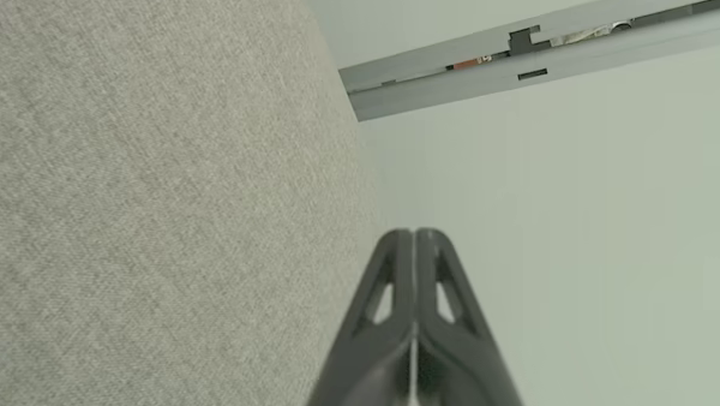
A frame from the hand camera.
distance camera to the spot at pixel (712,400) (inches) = 36.0
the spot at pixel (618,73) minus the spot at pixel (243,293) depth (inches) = 16.6
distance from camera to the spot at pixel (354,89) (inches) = 28.9
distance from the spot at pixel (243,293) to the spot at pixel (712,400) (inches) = 38.0
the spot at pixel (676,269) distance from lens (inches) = 31.3
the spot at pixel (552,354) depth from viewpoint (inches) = 36.2
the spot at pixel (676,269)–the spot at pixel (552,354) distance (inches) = 9.3
